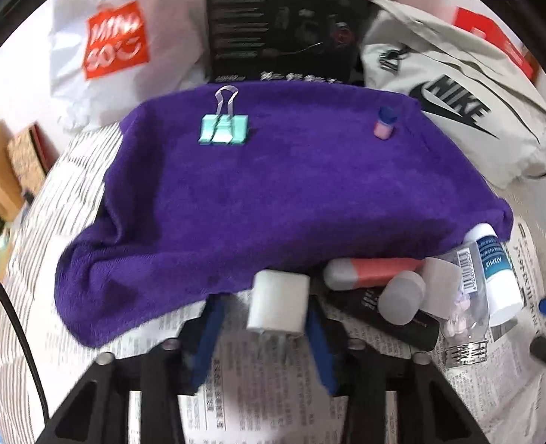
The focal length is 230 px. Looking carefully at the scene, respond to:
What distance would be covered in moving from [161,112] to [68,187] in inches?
5.11

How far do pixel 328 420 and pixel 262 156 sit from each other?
18.8 cm

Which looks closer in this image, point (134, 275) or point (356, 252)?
point (134, 275)

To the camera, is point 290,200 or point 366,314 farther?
point 290,200

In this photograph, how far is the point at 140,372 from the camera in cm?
5.8

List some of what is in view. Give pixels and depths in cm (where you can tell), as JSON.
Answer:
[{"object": "white charger plug", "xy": [279, 304], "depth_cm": 9.4}, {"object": "red tube", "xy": [374, 273], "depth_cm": 10.7}, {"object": "small pink-and-blue container", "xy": [384, 125], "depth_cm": 20.5}, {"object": "green binder clip", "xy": [224, 129], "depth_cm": 18.9}, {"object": "white Miniso bag", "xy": [117, 46]}]

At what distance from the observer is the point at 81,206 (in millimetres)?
156

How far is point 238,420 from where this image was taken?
80 mm

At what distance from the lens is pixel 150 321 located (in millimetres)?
107

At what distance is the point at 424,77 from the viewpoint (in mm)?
217

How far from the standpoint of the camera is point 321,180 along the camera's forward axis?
17.1 centimetres

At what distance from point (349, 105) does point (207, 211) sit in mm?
215

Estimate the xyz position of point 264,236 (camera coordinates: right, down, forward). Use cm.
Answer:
(-0.5, 0.8, 13.8)

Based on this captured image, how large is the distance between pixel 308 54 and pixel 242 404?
372 mm

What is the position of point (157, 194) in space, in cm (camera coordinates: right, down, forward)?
(-8.6, -2.2, 15.6)

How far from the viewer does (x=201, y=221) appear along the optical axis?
0.143 m

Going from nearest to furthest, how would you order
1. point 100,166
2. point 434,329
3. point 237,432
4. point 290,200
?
point 237,432
point 434,329
point 290,200
point 100,166

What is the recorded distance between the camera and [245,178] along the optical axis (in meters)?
0.167
